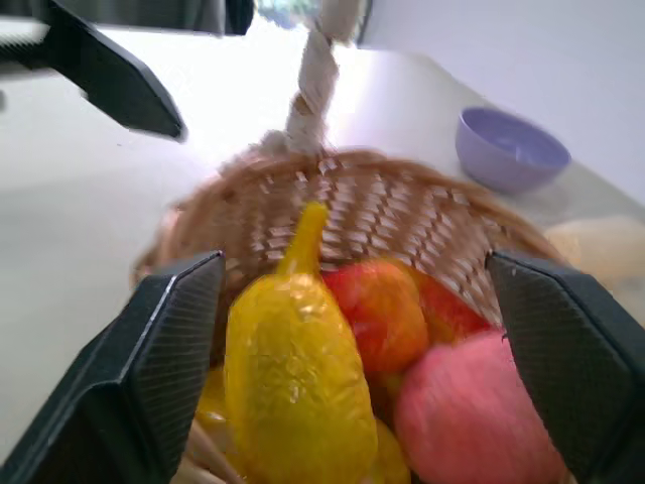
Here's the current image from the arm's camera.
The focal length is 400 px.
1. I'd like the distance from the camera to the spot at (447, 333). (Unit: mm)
roughly 216 millimetres
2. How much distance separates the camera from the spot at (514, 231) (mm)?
roughly 209 millimetres
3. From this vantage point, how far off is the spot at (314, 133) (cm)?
roughly 19.6 centimetres
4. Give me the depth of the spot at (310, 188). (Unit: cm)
roughly 22.0 centimetres
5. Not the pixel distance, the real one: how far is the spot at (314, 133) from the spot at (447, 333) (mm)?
roughly 127 millimetres
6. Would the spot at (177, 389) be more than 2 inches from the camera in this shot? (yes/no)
yes
